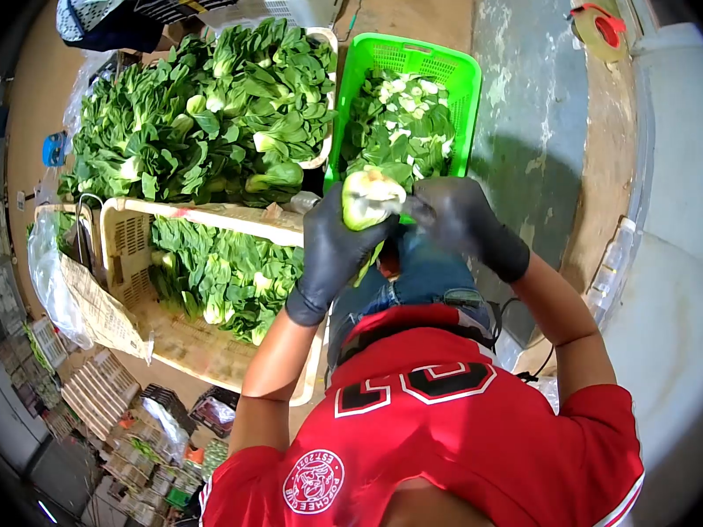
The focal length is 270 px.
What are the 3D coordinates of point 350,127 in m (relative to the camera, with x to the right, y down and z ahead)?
(-0.006, -0.508, 0.918)

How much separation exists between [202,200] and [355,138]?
60.1 cm

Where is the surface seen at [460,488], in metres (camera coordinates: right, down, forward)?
(0.074, 0.154, 0.125)

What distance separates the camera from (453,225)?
0.258 metres

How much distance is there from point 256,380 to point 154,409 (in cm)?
255.6

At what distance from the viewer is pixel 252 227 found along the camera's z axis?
1.547ft

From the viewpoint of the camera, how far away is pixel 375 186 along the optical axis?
23.8 centimetres

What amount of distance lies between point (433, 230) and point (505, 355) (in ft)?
1.654

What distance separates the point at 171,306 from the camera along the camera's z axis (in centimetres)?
80.4

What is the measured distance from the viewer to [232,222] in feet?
1.564

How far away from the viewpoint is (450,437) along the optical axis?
0.532 ft

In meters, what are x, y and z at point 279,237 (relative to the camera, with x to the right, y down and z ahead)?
(-0.128, -0.046, 0.472)

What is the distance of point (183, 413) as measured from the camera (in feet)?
6.324

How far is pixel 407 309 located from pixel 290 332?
0.579 ft

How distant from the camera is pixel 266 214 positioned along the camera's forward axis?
0.498 m

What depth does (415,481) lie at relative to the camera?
14.4 cm
